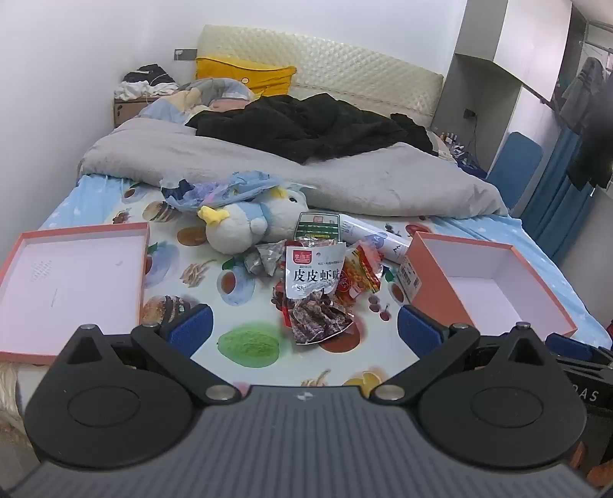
Need depth of the green-striped packet @ column 318, row 228 from the camera. Measure in meters. No need to be exact. Answer in a sentence. The camera is separated from the green-striped packet @ column 318, row 228 by 0.6 m.
Estimate the real-world distance between the green-striped packet @ column 318, row 228 and the cream headboard @ column 345, row 73. Measure in meters. No need to be exact. Answer in a sentence. A string stretched from the green-striped packet @ column 318, row 228 to the cream headboard @ column 345, row 73 would measure 1.6 m.
Camera distance of the surface at column 461, row 78? Measure in meters. No need to be exact. Answer in a sentence. The image puts the surface at column 461, row 78 at a depth of 1.8 m.
Please determine whether the blue plastic bag @ column 226, row 190 is closer to the camera than the yellow bag @ column 245, row 75. (yes/no) yes
How much larger is the depth of the cream headboard @ column 345, row 73 than that of the crumpled silver wrapper @ column 264, row 261? Measure in meters. No need to be exact. Answer in a sentence. Along the optical axis, the cream headboard @ column 345, row 73 lies beyond the crumpled silver wrapper @ column 264, row 261 by 1.2 m.
